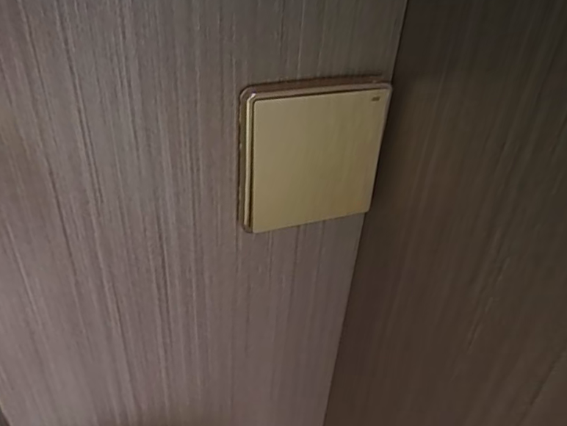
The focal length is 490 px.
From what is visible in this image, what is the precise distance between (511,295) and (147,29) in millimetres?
200

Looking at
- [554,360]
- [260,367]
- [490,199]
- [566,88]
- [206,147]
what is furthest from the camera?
[260,367]

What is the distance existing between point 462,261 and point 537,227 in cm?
5.4

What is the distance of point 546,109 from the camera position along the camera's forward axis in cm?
19.0

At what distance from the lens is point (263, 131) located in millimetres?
249

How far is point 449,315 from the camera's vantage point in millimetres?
273

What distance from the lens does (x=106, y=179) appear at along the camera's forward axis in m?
0.25

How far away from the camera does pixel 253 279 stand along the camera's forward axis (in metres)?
0.32

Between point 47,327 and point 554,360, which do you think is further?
point 47,327

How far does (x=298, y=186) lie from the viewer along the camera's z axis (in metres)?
0.27

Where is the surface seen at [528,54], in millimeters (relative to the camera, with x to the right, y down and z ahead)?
(96, -62, 192)

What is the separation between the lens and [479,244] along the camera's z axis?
23.7cm

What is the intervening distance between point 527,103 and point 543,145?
18mm

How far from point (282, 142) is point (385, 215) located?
97mm

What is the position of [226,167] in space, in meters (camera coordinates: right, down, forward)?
(-0.031, -0.025, 0.267)

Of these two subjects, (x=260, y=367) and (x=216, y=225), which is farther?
(x=260, y=367)

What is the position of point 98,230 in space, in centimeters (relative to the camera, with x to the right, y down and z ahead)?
(-9.8, 0.9, 26.1)

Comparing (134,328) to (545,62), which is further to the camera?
(134,328)

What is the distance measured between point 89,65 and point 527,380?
0.24 m

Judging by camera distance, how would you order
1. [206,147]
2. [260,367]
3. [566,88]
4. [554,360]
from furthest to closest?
1. [260,367]
2. [206,147]
3. [554,360]
4. [566,88]

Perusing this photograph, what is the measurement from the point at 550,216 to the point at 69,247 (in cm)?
22.9

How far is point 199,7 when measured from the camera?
21.8 cm

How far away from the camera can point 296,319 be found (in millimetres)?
370
